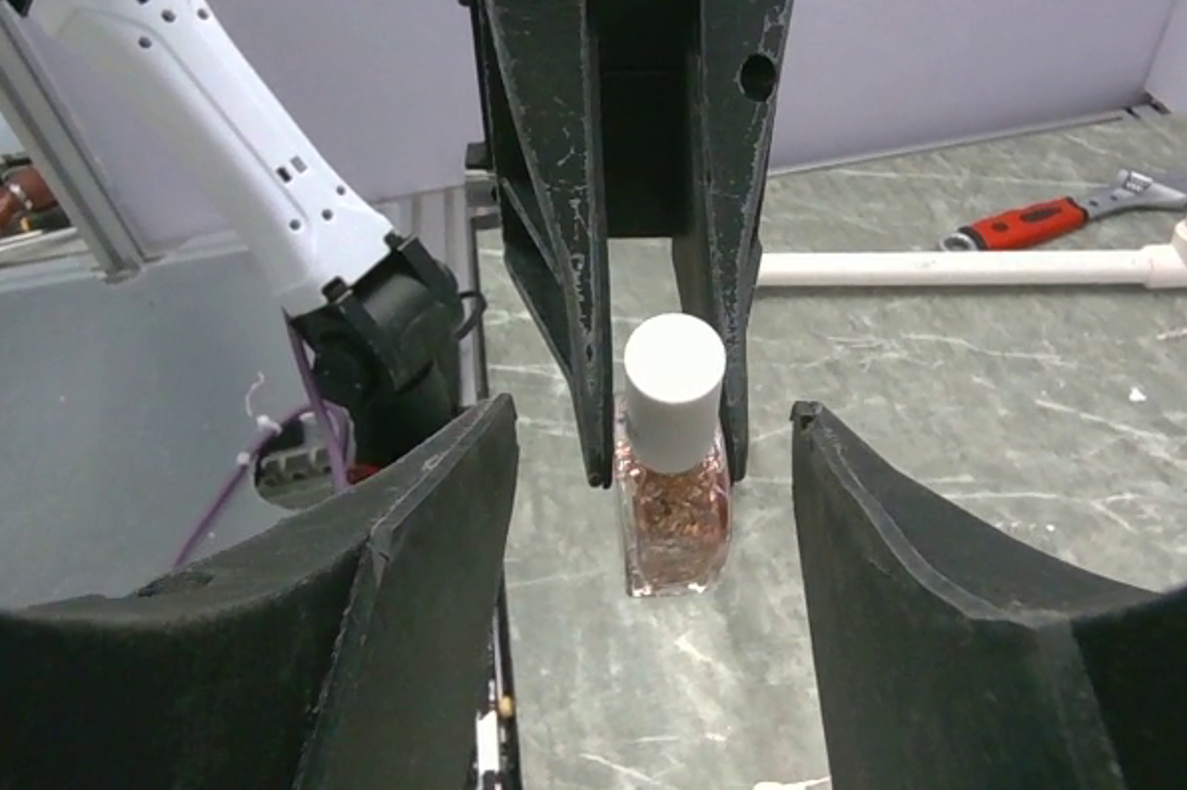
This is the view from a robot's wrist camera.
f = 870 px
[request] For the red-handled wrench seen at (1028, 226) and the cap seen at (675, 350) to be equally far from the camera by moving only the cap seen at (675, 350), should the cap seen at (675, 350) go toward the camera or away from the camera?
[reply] away from the camera
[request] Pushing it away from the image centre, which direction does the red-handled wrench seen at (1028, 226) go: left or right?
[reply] right
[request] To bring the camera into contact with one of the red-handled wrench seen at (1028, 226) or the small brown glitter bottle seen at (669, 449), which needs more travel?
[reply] the red-handled wrench
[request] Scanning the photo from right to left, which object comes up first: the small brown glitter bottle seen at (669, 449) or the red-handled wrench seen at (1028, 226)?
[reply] the red-handled wrench
